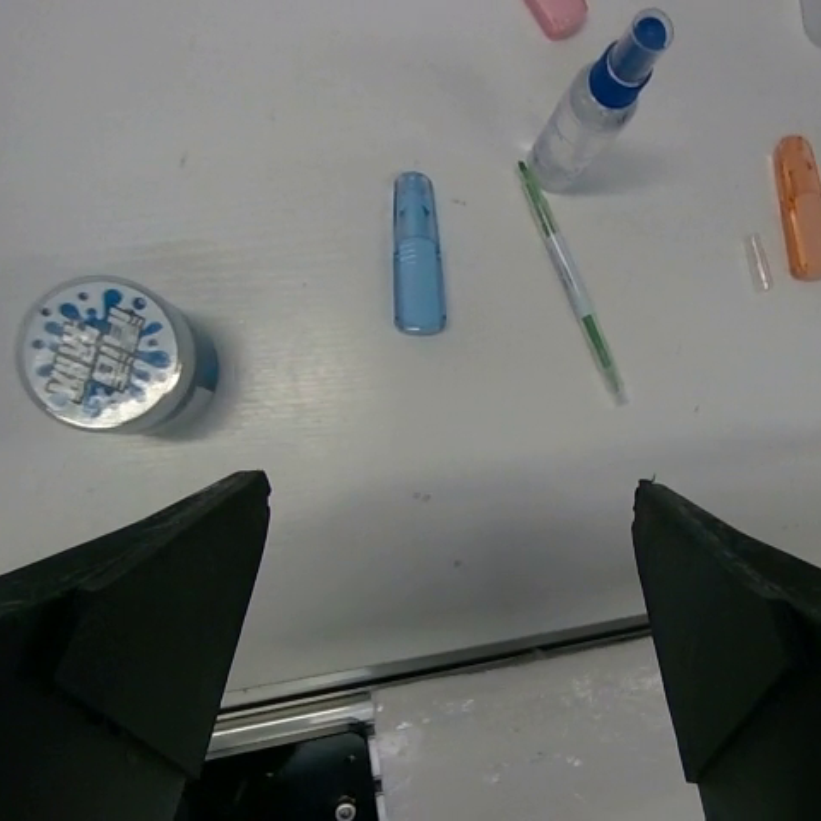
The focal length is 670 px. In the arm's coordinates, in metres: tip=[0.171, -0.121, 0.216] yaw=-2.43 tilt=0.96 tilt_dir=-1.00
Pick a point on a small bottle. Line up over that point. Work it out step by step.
Small bottle: pixel (597, 106)
Where the gripper would land: (385, 474)
Offset right in the image ≈ 0.082 m
Offset up in the image ≈ 0.159 m
Image right, in the arm's axes = (cos(yaw), sin(yaw)) = (cos(-2.43), sin(-2.43)) = (-0.757, -0.653)
Image up, in the arm's axes = (-sin(yaw), cos(yaw)) = (0.653, -0.757)
Move = offset right × image right + offset up × image up = 0.082 × (-0.757, -0.653) + 0.159 × (0.653, -0.757) = (0.042, -0.174) m
New position = tip + move = (0.171, -0.121) + (0.042, -0.174) = (0.213, -0.295) m
Length of the move = √(0.042² + (-0.174)²) = 0.179 m
Lined up before moving (within 0.02 m)? 0.179 ≥ 0.02, so no
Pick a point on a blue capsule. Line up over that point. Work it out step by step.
Blue capsule: pixel (418, 252)
Where the gripper would land: (385, 474)
Offset right in the image ≈ 0.014 m
Offset up in the image ≈ 0.114 m
Image right, in the arm's axes = (cos(yaw), sin(yaw)) = (cos(-2.43), sin(-2.43)) = (-0.757, -0.653)
Image up, in the arm's axes = (-sin(yaw), cos(yaw)) = (0.653, -0.757)
Move = offset right × image right + offset up × image up = 0.014 × (-0.757, -0.653) + 0.114 × (0.653, -0.757) = (0.064, -0.095) m
New position = tip + move = (0.171, -0.121) + (0.064, -0.095) = (0.235, -0.216) m
Length of the move = √(0.064² + (-0.095)²) = 0.115 m
Lined up before moving (within 0.02 m)? 0.115 ≥ 0.02, so no
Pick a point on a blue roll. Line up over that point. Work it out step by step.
Blue roll: pixel (103, 354)
Where the gripper would land: (385, 474)
Offset right in the image ≈ -0.118 m
Offset up in the image ≈ 0.049 m
Image right, in the arm's axes = (cos(yaw), sin(yaw)) = (cos(-2.43), sin(-2.43)) = (-0.757, -0.653)
Image up, in the arm's axes = (-sin(yaw), cos(yaw)) = (0.653, -0.757)
Move = offset right × image right + offset up × image up = -0.118 × (-0.757, -0.653) + 0.049 × (0.653, -0.757) = (0.121, 0.040) m
New position = tip + move = (0.171, -0.121) + (0.121, 0.040) = (0.292, -0.081) m
Length of the move = √(0.121² + 0.040²) = 0.127 m
Lined up before moving (within 0.02 m)? 0.127 ≥ 0.02, so no
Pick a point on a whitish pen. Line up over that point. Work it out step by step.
Whitish pen: pixel (580, 303)
Where the gripper would land: (385, 474)
Offset right in the image ≈ 0.105 m
Offset up in the image ≈ 0.094 m
Image right, in the arm's axes = (cos(yaw), sin(yaw)) = (cos(-2.43), sin(-2.43)) = (-0.757, -0.653)
Image up, in the arm's axes = (-sin(yaw), cos(yaw)) = (0.653, -0.757)
Move = offset right × image right + offset up × image up = 0.105 × (-0.757, -0.653) + 0.094 × (0.653, -0.757) = (-0.018, -0.140) m
New position = tip + move = (0.171, -0.121) + (-0.018, -0.140) = (0.153, -0.261) m
Length of the move = √((-0.018)² + (-0.140)²) = 0.141 m
Lined up before moving (within 0.02 m)? 0.141 ≥ 0.02, so no
